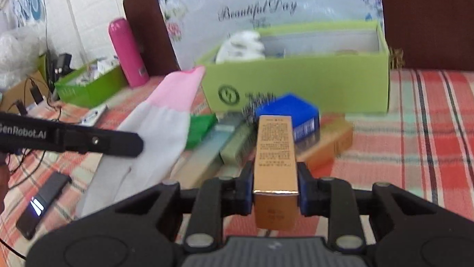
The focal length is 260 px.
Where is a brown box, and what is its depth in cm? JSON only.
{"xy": [276, 180], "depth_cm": 11.0}
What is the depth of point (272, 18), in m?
0.47
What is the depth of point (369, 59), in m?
0.29
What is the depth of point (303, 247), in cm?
5.5
